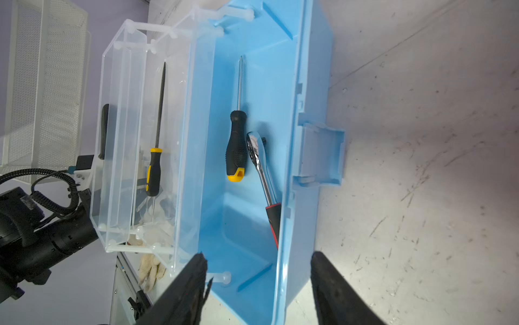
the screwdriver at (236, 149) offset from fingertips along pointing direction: 14.4 cm
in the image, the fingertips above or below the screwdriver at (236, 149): Below
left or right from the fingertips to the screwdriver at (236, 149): Left
